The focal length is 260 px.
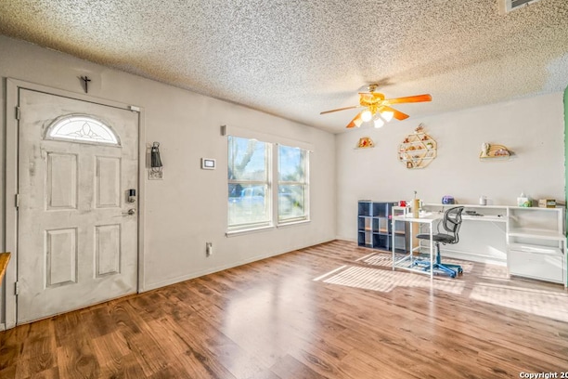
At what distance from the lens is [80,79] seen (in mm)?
2708

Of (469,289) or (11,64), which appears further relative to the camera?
(469,289)

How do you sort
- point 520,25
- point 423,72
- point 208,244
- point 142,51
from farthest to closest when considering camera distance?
point 208,244 > point 423,72 > point 142,51 > point 520,25

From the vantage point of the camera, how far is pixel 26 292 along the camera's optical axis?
2.40 metres

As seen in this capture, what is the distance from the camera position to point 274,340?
84.1 inches

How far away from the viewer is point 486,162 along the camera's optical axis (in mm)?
4284

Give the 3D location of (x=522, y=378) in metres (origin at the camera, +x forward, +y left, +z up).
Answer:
(1.67, -1.54, -1.22)

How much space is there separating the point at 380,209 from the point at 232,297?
3.60 metres

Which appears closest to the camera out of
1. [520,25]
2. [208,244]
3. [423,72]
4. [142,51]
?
[520,25]

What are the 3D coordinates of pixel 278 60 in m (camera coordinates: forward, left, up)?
(2.74, 0.05, 1.35)

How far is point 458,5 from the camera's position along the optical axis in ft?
6.25

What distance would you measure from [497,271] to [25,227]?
573cm

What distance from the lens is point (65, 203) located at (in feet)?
8.57

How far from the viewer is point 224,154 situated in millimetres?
3994

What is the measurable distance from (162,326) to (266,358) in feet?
3.48

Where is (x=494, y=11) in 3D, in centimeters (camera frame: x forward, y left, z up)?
(197, -158, 134)

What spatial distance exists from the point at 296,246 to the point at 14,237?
157 inches

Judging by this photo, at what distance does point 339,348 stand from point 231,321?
101cm

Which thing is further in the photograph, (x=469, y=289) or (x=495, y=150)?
(x=495, y=150)

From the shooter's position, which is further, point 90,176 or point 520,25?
point 90,176

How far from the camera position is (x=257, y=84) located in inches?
133

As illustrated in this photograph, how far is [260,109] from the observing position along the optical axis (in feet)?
14.5

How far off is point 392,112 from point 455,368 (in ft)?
8.37
